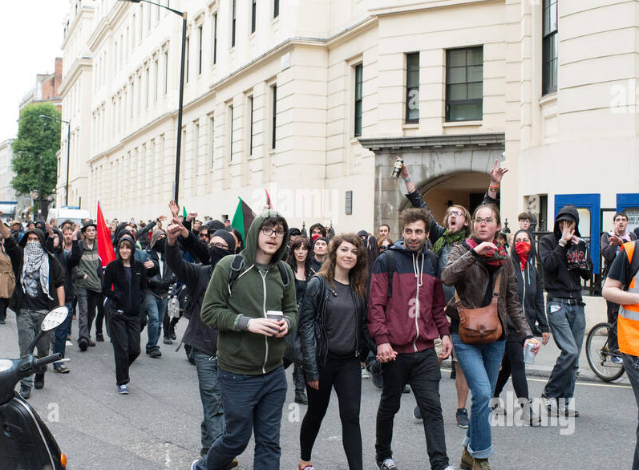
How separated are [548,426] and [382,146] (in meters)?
14.3

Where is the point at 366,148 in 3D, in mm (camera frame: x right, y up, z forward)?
(1301, 2423, 23120)

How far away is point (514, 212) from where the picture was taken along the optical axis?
61.0ft

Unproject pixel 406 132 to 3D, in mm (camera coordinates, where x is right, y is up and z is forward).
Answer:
(2298, 2720, 21918)

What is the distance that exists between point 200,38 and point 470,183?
19.7 meters

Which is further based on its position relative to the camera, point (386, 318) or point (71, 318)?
point (71, 318)

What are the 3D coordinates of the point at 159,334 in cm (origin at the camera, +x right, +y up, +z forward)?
(-269, -168, 1373)

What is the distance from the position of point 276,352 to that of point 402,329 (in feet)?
3.83

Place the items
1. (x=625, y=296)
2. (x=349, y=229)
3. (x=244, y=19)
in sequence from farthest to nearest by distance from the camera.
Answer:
(x=244, y=19), (x=349, y=229), (x=625, y=296)

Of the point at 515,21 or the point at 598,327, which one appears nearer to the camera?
the point at 598,327

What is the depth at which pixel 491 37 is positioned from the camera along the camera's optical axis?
2042 cm

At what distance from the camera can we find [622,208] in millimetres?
14452

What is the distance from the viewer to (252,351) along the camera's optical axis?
4898mm

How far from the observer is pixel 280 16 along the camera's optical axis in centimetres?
2767

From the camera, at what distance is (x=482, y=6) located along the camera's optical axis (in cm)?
2053

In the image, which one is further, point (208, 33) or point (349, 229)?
point (208, 33)

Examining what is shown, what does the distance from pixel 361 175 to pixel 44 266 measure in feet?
48.5

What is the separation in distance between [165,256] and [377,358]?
5.75 ft

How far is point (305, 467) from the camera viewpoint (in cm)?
593

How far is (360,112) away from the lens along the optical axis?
24.8 meters

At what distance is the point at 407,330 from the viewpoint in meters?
5.79

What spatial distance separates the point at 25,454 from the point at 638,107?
1312 centimetres

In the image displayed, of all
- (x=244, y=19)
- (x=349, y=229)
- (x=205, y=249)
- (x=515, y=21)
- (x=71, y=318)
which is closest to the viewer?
(x=205, y=249)
